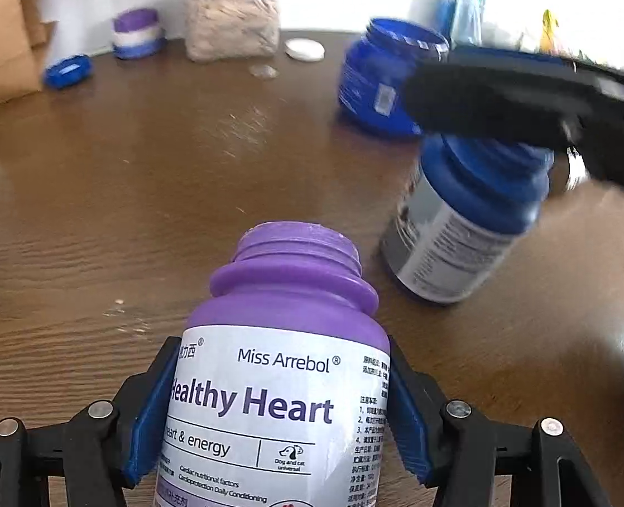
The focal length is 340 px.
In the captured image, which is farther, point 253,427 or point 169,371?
point 169,371

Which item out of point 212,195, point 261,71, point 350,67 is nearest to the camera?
point 212,195

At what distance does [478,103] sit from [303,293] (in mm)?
63

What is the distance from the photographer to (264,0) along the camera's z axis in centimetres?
26.2

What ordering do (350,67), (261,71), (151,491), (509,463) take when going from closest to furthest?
(509,463) → (151,491) → (350,67) → (261,71)

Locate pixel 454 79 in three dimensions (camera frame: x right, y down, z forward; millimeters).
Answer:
(33, -39, 66)

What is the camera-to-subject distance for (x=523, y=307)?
7.27 inches

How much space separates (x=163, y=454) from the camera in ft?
0.23

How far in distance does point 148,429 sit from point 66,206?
17.7 cm

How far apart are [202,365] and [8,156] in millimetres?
283

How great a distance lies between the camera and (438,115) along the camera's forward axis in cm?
7.3

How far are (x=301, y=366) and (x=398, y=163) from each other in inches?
7.84

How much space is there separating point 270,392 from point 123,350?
106 mm

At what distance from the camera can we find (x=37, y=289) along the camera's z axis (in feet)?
0.48

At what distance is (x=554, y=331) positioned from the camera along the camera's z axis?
0.18 m

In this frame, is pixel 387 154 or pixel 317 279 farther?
pixel 387 154

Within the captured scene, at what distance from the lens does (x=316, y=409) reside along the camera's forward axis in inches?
2.73

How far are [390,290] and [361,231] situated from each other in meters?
0.04

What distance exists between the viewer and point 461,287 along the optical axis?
0.15 metres

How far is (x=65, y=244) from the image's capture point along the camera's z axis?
16.4 centimetres

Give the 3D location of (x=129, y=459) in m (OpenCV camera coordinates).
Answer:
(-0.038, 0.045, 0.056)

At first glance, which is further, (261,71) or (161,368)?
(261,71)

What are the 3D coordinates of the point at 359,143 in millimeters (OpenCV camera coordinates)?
(36, -81, 246)
